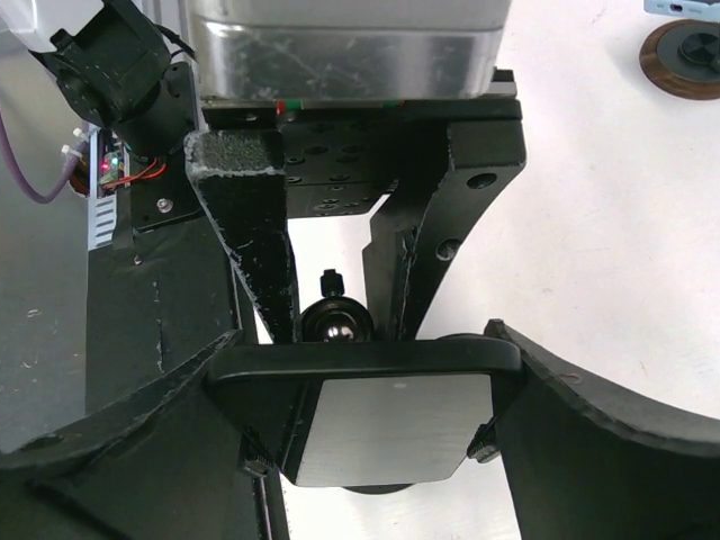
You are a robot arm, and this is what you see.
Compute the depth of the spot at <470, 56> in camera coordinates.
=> Close to 0.071 m.
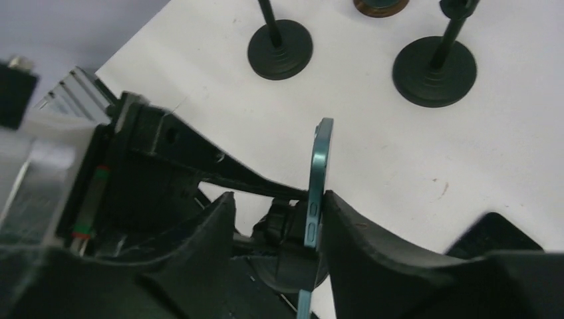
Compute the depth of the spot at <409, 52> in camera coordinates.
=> Close to 0.427 m.
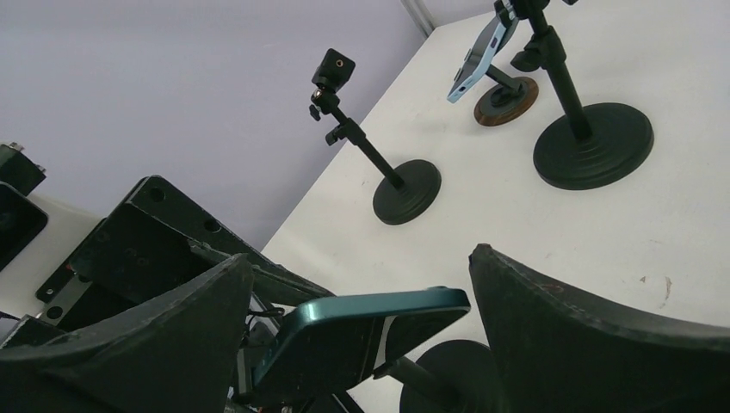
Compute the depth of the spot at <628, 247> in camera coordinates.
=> Close to 0.316 m.
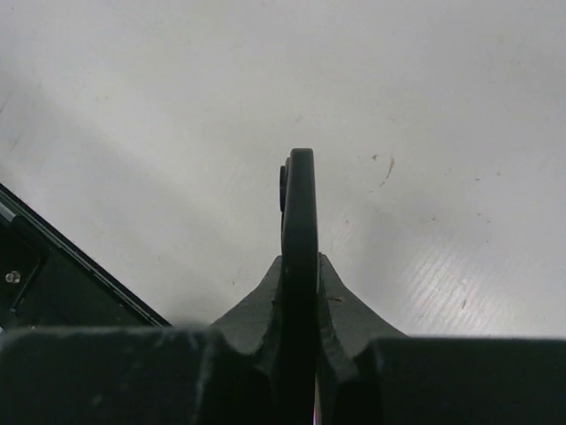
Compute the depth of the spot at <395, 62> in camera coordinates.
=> Close to 0.330 m.
